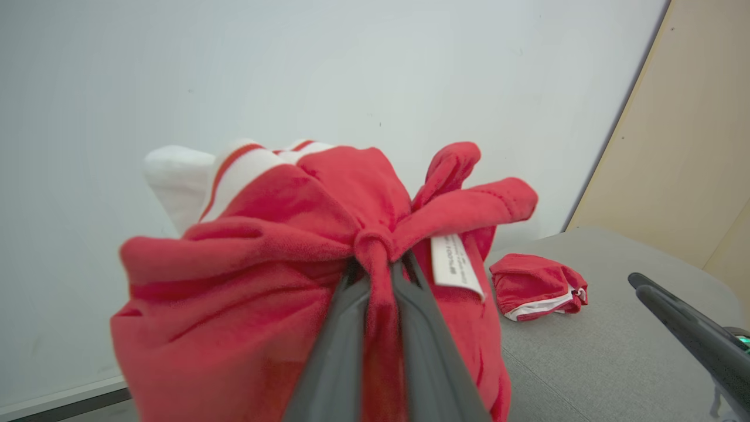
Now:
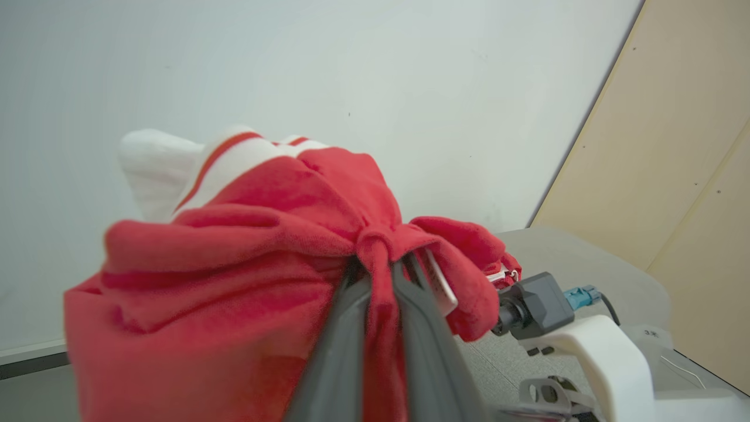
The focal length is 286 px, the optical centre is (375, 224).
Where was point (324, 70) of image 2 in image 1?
[353, 82]
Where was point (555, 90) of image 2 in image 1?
[588, 84]
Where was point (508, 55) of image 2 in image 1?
[541, 51]
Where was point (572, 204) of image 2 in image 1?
[612, 204]
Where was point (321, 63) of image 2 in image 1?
[350, 74]
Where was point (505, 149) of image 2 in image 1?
[539, 151]
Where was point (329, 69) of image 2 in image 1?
[358, 81]
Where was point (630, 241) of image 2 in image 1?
[681, 240]
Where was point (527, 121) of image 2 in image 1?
[561, 119]
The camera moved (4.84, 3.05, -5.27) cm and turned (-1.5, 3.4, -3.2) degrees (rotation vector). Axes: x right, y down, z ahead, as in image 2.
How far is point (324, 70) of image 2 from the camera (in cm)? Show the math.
Same point in image 1: (353, 82)
Lens distortion: small
With the camera's turn undone = (353, 82) rotated by (1.5, -3.4, 3.2) degrees = (344, 70)
Shift in x = 344 - 324 = 20 px
Pixels from centre = 344 - 375 = -31 px
Depth = (focal length × move right - pixels from centre × move ahead) / shift = (286 × 4.84 - (-31) × (-5.27)) / 20 = (1384.24 - 163.37) / 20 = 1220.87 / 20 = 61.0 cm
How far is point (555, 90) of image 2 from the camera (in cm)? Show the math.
Same point in image 1: (588, 84)
Lens distortion: too large to triangulate
Depth ≈ 119.0 cm
